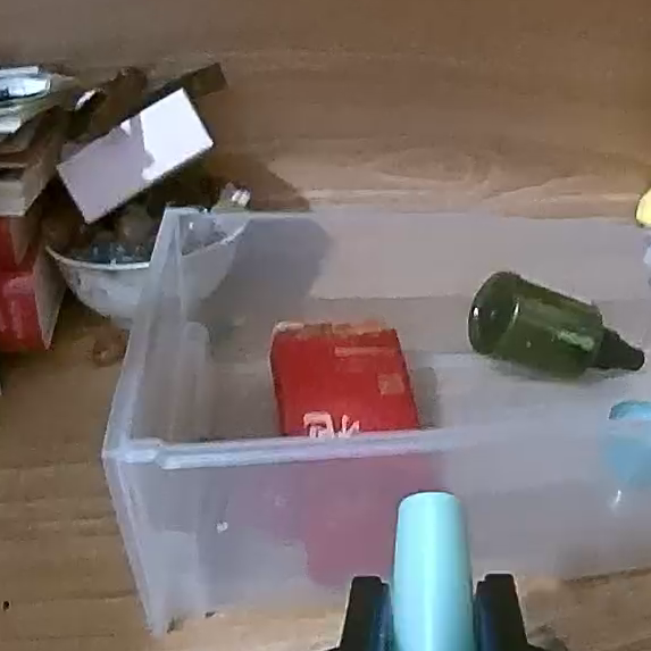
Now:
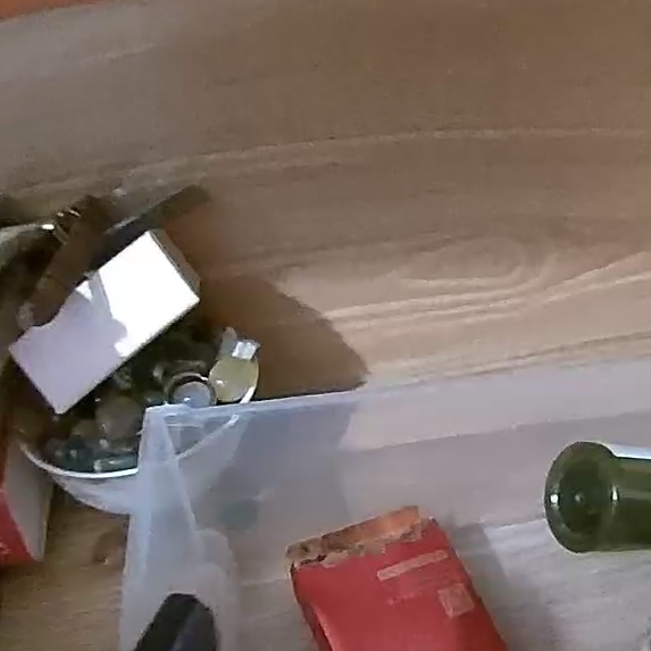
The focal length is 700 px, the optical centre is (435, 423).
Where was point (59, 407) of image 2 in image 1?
[88, 217]
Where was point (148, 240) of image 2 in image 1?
[180, 94]
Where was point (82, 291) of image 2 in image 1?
[123, 126]
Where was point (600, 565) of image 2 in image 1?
[513, 385]
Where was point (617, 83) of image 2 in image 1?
[561, 33]
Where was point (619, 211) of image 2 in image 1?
[556, 139]
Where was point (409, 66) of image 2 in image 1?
[394, 1]
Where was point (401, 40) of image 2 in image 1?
out of view
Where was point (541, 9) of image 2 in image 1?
out of view
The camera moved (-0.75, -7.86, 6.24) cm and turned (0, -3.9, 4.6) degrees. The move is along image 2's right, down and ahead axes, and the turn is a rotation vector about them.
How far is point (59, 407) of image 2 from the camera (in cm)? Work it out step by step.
In image 1: (88, 217)
Lens distortion: too large to triangulate
Estimated depth ~ 23.9 cm
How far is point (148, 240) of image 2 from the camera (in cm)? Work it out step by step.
In image 1: (180, 94)
Lens distortion: too large to triangulate
Estimated depth ~ 23.2 cm
